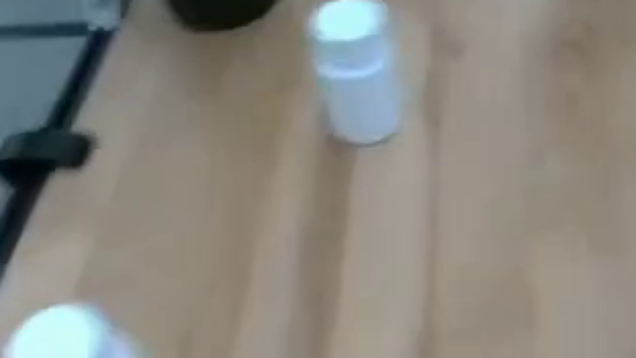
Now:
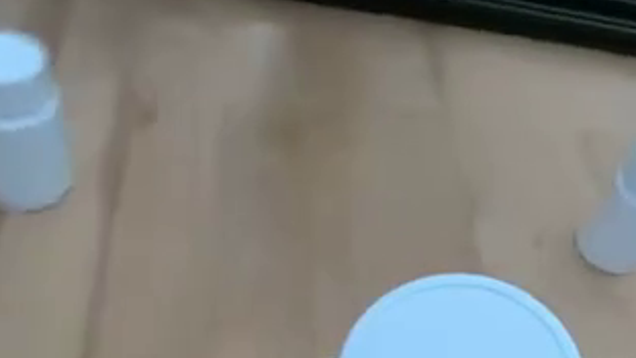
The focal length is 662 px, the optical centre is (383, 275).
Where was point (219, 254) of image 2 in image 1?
[531, 166]
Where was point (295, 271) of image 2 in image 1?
[602, 175]
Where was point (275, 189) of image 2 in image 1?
[576, 102]
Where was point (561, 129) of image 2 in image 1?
out of view
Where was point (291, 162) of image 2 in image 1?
[589, 75]
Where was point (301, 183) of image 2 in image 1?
[601, 93]
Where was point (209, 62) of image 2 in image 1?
out of view
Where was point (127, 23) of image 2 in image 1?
out of view
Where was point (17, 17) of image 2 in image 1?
out of view
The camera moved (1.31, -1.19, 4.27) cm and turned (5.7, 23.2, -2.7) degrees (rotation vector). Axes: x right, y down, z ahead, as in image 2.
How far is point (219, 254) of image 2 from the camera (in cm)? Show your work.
Same point in image 1: (531, 166)
Lens distortion: small
With the camera's turn undone = (531, 166) rotated by (-5.7, -23.2, 2.7) degrees = (262, 235)
Parallax in x = 262 - 219 = 43 px
Pixels from centre = 262 - 383 = -121 px
Depth = (focal length * move right - pixels from centre * move ahead) / parallax = (662 * 1.31 - (-121) * 4.27) / 43 = (867.22 - (-516.67)) / 43 = 1383.89 / 43 = 32.2 cm
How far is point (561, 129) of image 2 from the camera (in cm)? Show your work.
Same point in image 1: out of view, so can't triangulate
Depth by eye: about 44.8 cm
